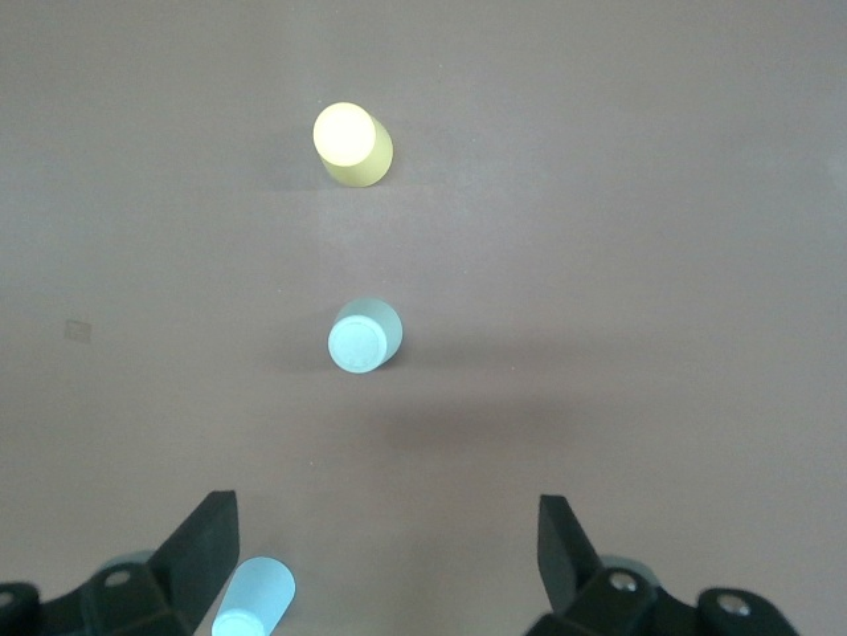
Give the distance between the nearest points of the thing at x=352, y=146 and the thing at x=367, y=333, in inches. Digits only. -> 4.5
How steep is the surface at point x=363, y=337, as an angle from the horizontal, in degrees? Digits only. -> 4
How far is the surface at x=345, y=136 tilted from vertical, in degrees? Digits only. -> 84
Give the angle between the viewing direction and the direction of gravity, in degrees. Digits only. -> 7
